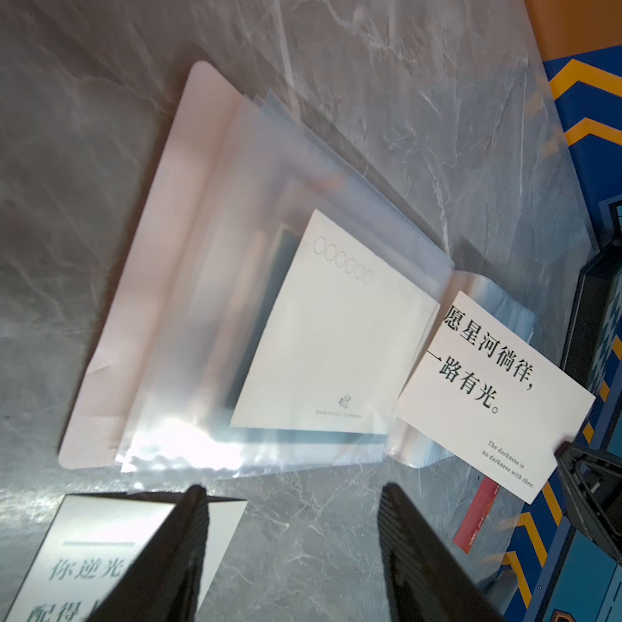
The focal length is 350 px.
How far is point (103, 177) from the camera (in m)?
0.114
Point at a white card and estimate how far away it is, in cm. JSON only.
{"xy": [489, 398], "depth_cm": 25.5}
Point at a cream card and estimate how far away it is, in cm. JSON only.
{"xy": [101, 529], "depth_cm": 14.1}
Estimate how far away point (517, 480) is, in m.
0.270
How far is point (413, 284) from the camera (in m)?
0.213
